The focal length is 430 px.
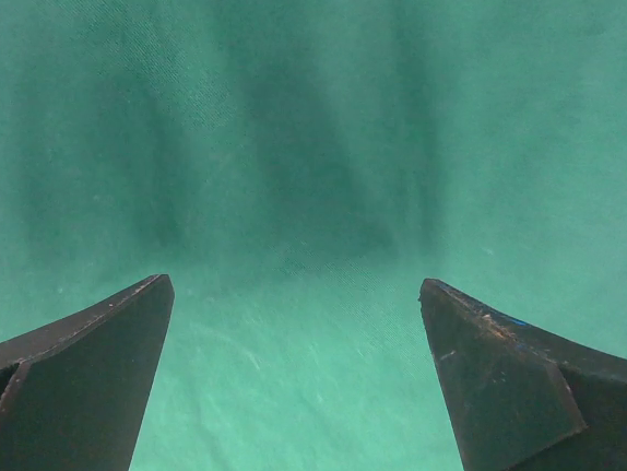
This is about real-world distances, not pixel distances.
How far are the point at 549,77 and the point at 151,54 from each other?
0.414 feet

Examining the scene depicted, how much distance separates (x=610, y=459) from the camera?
0.063 meters

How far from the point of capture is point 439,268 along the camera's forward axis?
0.546ft

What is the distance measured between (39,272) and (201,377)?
79mm

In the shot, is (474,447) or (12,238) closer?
(474,447)

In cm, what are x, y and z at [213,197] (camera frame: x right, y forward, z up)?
(-3.6, 15.3, 1.4)

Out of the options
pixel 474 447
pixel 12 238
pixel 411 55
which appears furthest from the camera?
pixel 12 238

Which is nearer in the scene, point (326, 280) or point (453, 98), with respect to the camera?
point (453, 98)

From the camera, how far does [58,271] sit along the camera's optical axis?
0.539 feet

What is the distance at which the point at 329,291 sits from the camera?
0.557ft

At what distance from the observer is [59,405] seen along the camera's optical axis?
80mm

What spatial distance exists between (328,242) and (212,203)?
0.045 m

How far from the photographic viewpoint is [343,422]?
20.0 centimetres

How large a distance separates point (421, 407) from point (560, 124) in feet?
0.428

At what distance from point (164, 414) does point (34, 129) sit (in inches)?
5.30

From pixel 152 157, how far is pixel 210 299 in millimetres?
60

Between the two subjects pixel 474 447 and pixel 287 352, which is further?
pixel 287 352

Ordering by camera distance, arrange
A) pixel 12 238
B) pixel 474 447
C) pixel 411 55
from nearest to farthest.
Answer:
pixel 474 447, pixel 411 55, pixel 12 238

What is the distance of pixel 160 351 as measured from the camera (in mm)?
138

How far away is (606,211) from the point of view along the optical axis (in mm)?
156

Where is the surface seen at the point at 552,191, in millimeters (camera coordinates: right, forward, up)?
(84, 153, 15)

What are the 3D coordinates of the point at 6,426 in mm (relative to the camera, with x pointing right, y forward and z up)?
(-48, 65, -30)

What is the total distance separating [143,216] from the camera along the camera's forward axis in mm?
155
